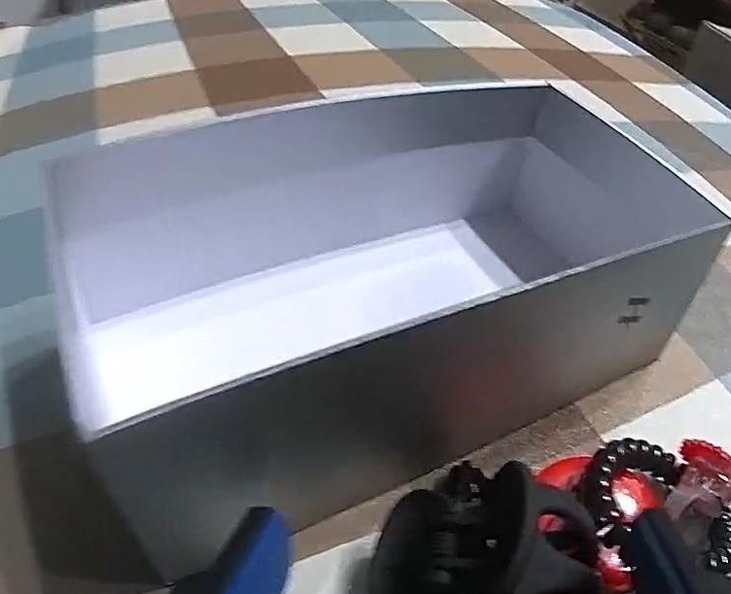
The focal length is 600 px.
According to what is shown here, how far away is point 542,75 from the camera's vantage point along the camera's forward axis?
40.1 cm

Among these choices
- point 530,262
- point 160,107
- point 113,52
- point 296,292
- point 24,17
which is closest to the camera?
point 296,292

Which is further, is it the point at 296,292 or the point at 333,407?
the point at 296,292

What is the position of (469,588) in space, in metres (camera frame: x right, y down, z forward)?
(0.019, 0.056, 0.104)

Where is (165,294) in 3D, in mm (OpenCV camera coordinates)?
(-69, -2, 198)

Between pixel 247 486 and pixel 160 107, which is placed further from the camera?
pixel 160 107

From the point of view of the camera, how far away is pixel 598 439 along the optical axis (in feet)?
0.566

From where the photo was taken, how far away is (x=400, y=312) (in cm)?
20.5

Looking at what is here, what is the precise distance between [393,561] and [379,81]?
304 mm

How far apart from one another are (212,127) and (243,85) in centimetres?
18.9

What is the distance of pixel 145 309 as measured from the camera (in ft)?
0.643

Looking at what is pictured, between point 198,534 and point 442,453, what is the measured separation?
0.228 ft

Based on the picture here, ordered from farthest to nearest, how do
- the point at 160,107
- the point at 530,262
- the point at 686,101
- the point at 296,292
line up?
the point at 686,101, the point at 160,107, the point at 530,262, the point at 296,292

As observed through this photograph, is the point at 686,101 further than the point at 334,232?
Yes

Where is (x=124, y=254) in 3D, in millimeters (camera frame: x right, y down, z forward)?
(-77, -15, 182)

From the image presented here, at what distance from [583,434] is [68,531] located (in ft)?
0.507

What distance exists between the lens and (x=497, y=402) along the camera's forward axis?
0.503 ft

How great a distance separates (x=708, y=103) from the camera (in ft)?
1.407

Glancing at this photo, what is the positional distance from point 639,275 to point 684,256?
2.1 cm

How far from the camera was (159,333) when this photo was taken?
0.189 m

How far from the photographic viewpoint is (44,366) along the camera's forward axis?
17.8cm

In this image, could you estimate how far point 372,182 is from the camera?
211 millimetres

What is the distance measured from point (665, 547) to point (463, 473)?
70 millimetres
